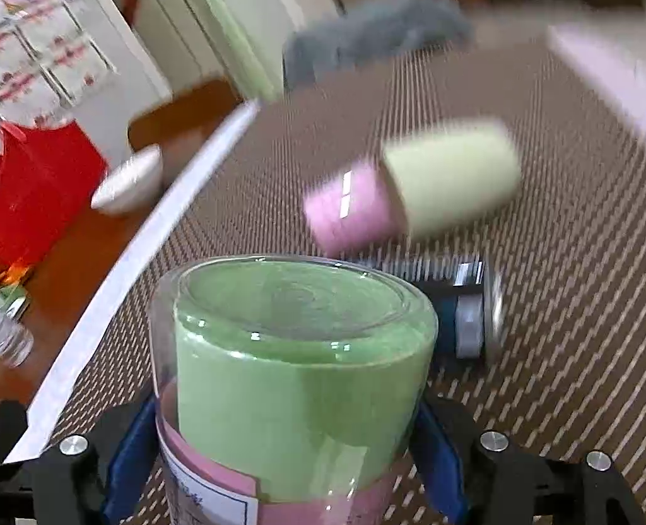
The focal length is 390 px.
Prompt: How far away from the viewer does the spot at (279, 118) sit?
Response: Approximately 26.4 inches.

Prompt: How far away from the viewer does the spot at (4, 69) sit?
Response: Approximately 30.7 inches.

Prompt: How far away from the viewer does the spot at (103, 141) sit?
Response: Approximately 46.0 inches.

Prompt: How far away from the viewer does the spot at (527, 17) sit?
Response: Approximately 105.6 inches.

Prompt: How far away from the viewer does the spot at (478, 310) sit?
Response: Approximately 7.2 inches.

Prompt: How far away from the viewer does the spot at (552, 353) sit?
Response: Approximately 8.0 inches.

